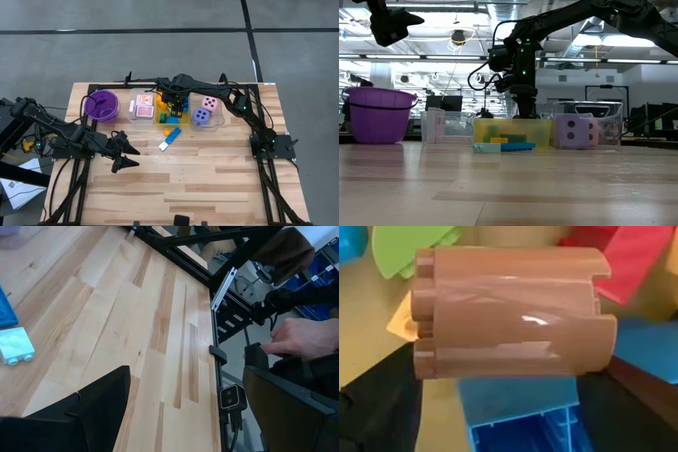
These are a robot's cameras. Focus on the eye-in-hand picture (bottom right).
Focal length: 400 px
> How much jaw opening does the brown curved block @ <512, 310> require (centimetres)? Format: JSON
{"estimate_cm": 2.8}
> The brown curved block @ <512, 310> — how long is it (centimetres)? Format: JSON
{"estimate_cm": 4.0}
